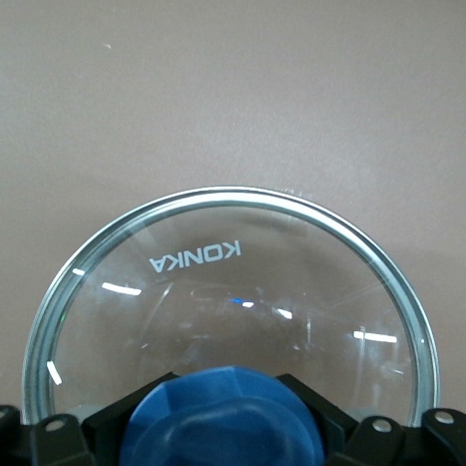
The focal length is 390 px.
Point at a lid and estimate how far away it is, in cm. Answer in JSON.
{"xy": [253, 278], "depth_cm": 19.6}
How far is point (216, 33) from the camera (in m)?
0.24
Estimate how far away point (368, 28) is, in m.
0.24
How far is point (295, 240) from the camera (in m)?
0.20
